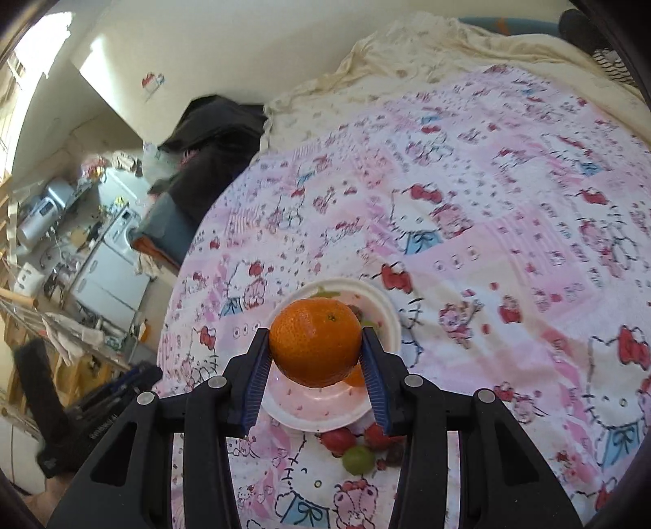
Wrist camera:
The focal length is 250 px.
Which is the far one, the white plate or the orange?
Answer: white plate
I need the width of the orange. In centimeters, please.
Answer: 4.1
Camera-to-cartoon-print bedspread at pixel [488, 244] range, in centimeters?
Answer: 23.6
